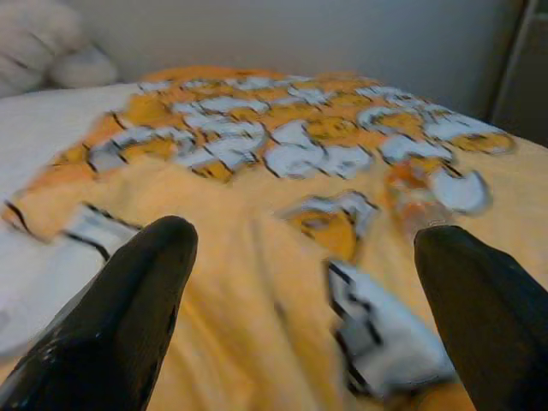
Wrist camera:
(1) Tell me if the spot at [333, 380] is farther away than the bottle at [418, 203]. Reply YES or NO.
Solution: NO
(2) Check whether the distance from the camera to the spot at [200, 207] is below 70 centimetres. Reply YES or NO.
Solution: YES
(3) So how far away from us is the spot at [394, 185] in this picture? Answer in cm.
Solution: The camera is 42.3 centimetres from the spot at [394, 185].
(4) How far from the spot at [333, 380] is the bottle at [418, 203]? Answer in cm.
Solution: ~22.1 centimetres
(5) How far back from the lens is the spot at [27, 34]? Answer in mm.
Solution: I'd say 990 millimetres.
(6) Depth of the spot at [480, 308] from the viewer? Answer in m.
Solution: About 0.072 metres from the camera.
